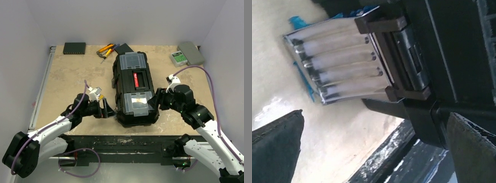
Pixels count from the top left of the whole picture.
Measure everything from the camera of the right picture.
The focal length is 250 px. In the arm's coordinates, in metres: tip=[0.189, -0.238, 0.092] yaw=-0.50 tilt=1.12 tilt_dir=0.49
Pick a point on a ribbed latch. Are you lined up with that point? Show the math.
Ribbed latch: at (340, 66)
Spot straight below the gripper: (298, 105)
Gap right in the picture ≈ 0.005 m
Gap up in the picture ≈ 0.031 m
Picture right, in the arm's axes = (cos(yaw), sin(yaw)) = (cos(-0.50), sin(-0.50)) = (0.878, -0.479)
Picture up, in the arm's axes = (-sin(yaw), cos(yaw)) = (0.479, 0.878)
Move = gap right × picture right + gap up × picture up = 0.005 × (0.878, -0.479) + 0.031 × (0.479, 0.878) = (0.019, 0.025) m
Target = tip + move = (0.189, -0.238) + (0.019, 0.025) = (0.208, -0.213) m
Distance to move = √(0.019² + 0.025²) = 0.031 m
Lined up (within 0.02 m)? 0.031 ≥ 0.02, so no
